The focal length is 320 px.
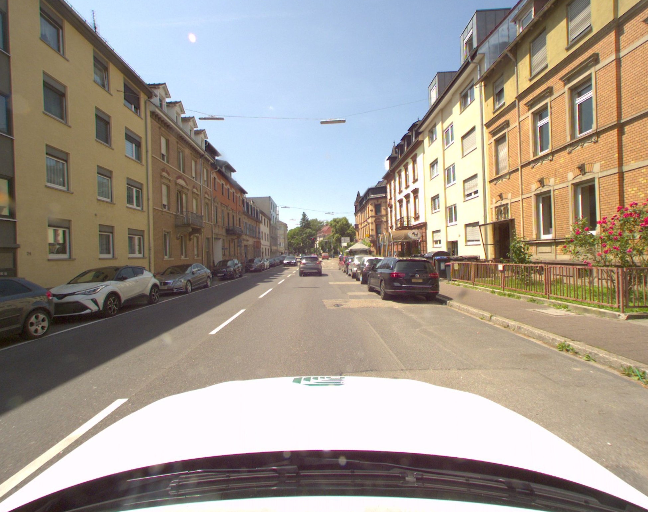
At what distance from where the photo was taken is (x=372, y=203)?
56.1 metres

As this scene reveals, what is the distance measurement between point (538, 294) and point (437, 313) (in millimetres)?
3386

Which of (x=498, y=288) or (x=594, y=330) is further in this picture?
(x=498, y=288)

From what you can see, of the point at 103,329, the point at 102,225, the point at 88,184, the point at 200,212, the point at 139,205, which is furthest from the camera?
the point at 200,212

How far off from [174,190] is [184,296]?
39.3 feet

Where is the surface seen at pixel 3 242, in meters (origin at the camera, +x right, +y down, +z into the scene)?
(-10.51, -0.44, 10.21)

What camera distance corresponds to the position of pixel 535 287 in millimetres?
11222

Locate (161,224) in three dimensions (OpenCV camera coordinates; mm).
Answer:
(-10813, -2089, 21055)

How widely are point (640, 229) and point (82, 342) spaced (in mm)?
11791

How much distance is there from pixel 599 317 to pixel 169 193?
23433 millimetres

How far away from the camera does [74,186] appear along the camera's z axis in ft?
43.8

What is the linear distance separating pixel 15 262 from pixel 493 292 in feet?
53.5

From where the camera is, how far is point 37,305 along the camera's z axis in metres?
6.82

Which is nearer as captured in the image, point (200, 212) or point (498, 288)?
point (498, 288)

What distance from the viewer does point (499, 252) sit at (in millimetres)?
16835

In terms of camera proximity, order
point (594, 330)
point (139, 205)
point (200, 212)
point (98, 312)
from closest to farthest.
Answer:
1. point (594, 330)
2. point (98, 312)
3. point (139, 205)
4. point (200, 212)

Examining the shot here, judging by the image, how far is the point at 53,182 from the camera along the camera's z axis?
41.2 feet

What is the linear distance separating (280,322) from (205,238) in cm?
2421

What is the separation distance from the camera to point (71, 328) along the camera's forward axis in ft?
25.7

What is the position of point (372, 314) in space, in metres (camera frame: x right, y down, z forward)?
(1.22, 1.49, 8.36)

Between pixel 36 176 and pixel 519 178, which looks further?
pixel 519 178

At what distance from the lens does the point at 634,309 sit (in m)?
7.07

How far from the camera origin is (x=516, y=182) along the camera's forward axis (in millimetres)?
15041
